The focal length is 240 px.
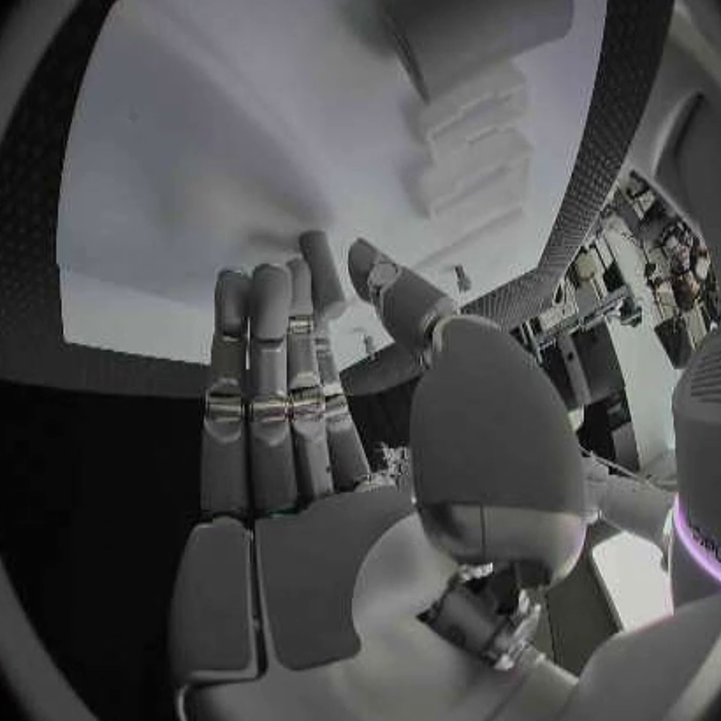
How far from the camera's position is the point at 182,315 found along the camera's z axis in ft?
0.495

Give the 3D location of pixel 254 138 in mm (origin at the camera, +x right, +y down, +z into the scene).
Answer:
(-45, -73, 76)

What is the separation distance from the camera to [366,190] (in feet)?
0.392

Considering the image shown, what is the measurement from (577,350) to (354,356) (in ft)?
4.440

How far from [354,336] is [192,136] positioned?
0.257 metres

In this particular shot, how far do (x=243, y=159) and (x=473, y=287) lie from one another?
0.914 ft

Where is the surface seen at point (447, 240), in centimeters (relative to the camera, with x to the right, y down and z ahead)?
(7.2, -8.0, 17.8)

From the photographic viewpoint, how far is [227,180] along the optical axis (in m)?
0.086

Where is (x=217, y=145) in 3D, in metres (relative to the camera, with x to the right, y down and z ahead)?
(-0.060, -0.069, 0.071)

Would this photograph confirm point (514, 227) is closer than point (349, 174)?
No

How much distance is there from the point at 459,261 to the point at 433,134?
0.427 ft

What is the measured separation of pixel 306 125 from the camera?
0.080m

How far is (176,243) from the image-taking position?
9.9cm

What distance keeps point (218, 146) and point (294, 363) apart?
0.081 metres

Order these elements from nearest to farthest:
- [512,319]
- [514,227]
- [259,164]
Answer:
[259,164] < [514,227] < [512,319]

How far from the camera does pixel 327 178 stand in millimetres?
106

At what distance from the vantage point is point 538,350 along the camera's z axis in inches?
41.70

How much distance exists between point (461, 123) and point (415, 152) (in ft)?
0.089

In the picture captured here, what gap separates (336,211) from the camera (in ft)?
0.419

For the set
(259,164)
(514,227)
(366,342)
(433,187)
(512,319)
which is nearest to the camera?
(259,164)

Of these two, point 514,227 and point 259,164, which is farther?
point 514,227

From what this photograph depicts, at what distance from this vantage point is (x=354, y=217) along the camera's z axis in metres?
0.135

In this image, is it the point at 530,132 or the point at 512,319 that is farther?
the point at 512,319
